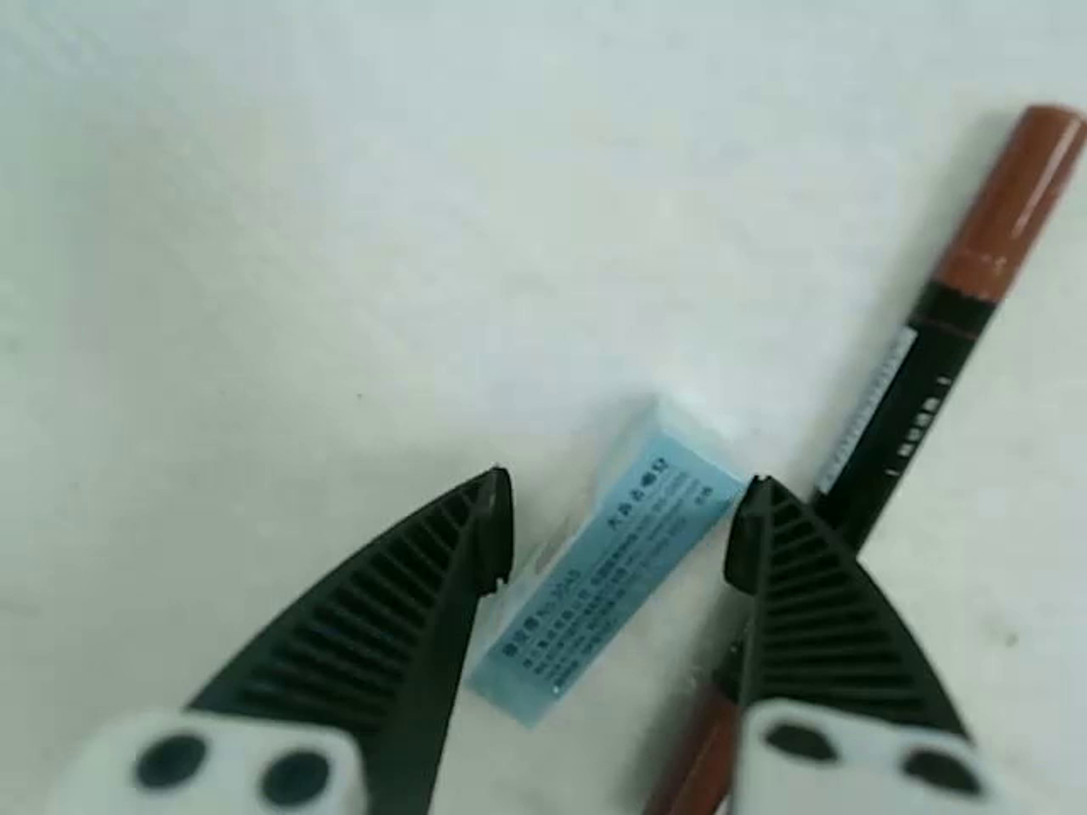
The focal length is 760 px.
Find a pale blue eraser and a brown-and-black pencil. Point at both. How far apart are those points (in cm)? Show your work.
Pale blue eraser: at (593, 578), depth ≈ 13.4 cm
Brown-and-black pencil: at (918, 376), depth ≈ 12.0 cm
Difference across the image ≈ 6.1 cm
Depth difference = 13.4 - 12.0 = 1.4 cm
Total distance = √(difference across the image² + depth difference²) = √(6.1² + 1.4²) = 6.3 cm
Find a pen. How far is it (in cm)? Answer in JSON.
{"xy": [951, 321], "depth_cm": 11.6}
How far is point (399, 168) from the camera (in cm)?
13.4
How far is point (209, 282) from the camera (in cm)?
14.3
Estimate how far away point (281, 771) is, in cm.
6.9
